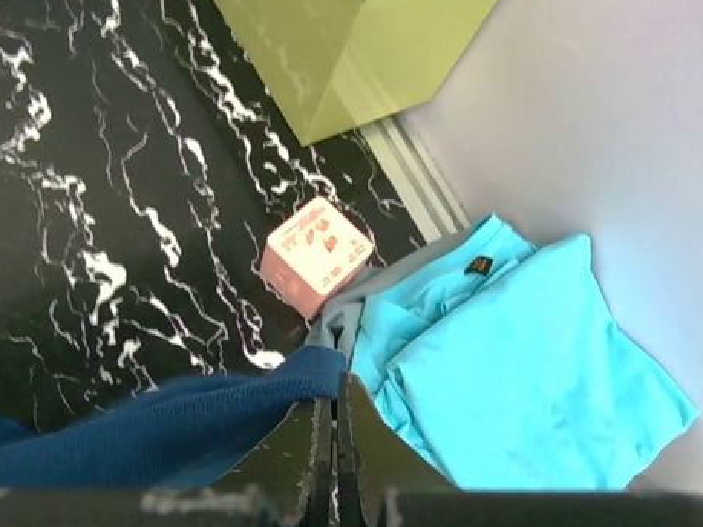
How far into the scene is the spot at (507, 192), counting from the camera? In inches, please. 22 inches
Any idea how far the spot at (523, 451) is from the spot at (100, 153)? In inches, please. 16 inches
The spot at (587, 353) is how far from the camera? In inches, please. 19 inches
